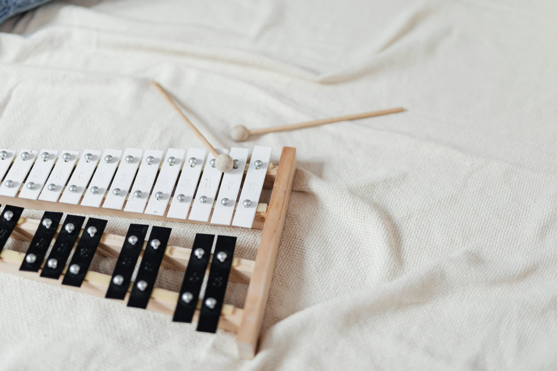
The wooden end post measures 17mm across.
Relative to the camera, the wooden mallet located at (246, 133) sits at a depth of 645mm.
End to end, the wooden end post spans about 192mm.
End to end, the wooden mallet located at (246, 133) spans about 194mm.
